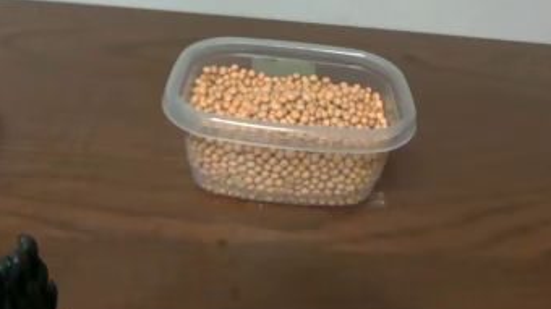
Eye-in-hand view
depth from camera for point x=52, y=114 42.2 cm
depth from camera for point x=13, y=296 8.8 cm
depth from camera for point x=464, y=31 61.7 cm
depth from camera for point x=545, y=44 62.0 cm
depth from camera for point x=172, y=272 30.8 cm
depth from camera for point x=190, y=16 59.3 cm
